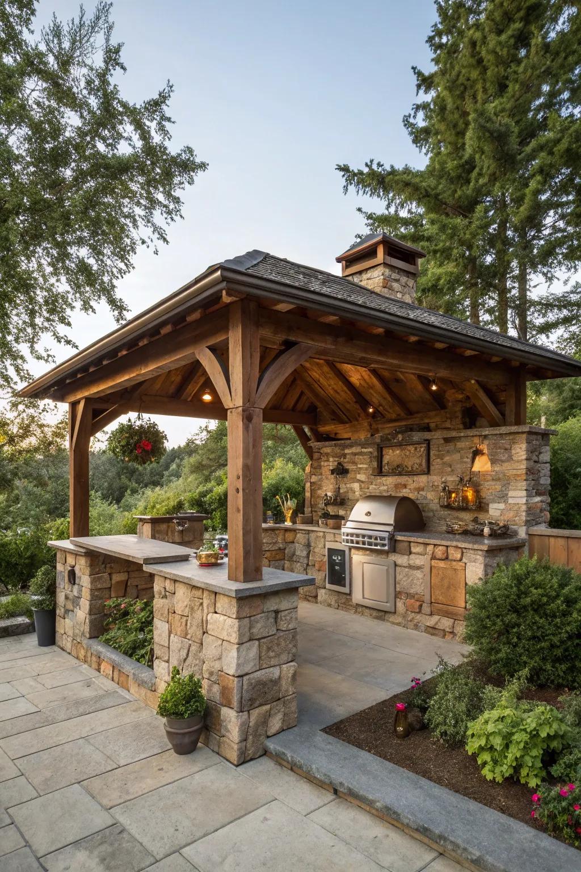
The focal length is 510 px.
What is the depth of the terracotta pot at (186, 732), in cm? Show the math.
Endpoints: (183, 718), (183, 755)
True span ≈ 22.5 cm
Span in pixels = 755 - 718 = 37 px
Distance = focal length · true span / span in pixels = 510 · 22.5 / 37 = 310.1 cm
